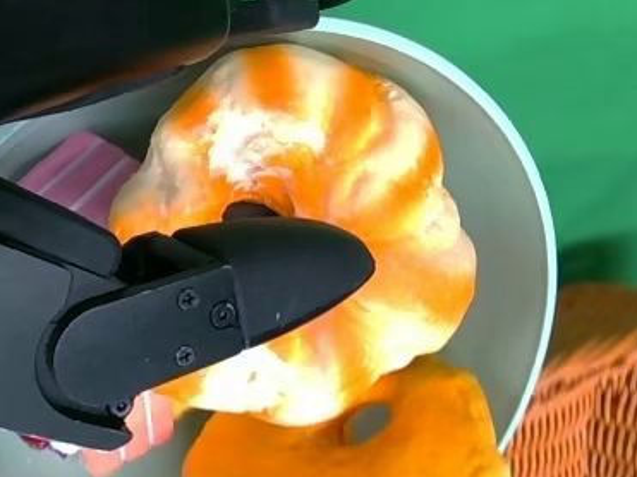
Q1. Could you tell me how far apart the spot at (594, 239) and the spot at (464, 12) really are?
A1. 15 cm

Q2. distance from camera to the spot at (529, 30)?
A2. 30 cm

Q3. Which one is less deep in the scene, the spot at (591, 124) or the spot at (464, 12)?
A3. The spot at (464, 12)

Q4. depth check: the spot at (529, 138) vs the spot at (617, 417), which is farther
A4. The spot at (617, 417)

Q5. How far is the spot at (594, 239) from where the picture was taken?
A5. 37 cm

